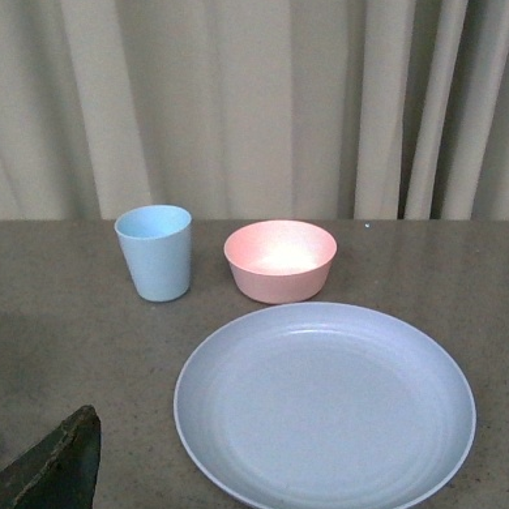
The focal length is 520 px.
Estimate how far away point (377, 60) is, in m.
0.602
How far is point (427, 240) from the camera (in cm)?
68.1
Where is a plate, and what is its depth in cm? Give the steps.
Location: (326, 413)
Edges: (175, 413), (474, 413)
Size in pixels = 474 - 175 = 299 px
Actual size ≈ 21.8 cm
Depth = focal length × actual size / size in pixels = 520 × 21.8 / 299 = 37.9 cm
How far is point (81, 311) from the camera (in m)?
0.549
